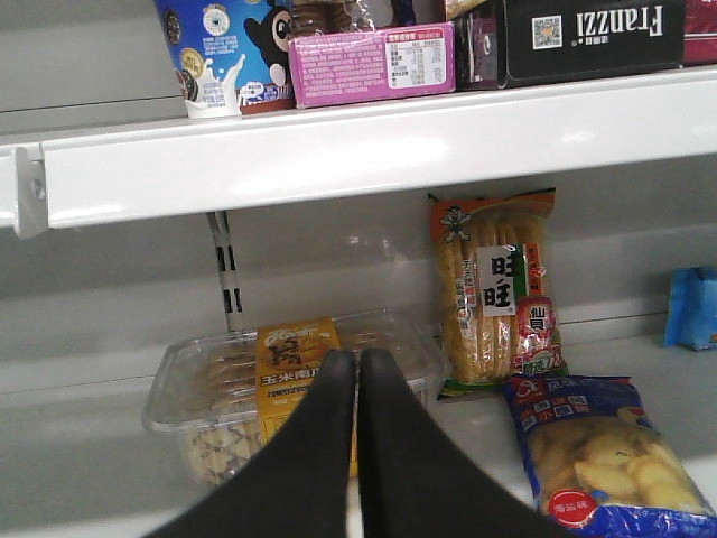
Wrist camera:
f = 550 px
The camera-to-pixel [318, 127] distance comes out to 204 millimeters.
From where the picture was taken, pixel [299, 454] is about 76 millimeters away.
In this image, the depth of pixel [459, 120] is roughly 207 millimeters.
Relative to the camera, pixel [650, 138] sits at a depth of 212 millimeters.
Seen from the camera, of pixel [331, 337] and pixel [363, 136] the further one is pixel [331, 337].
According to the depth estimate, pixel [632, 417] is 438 millimeters from the camera.
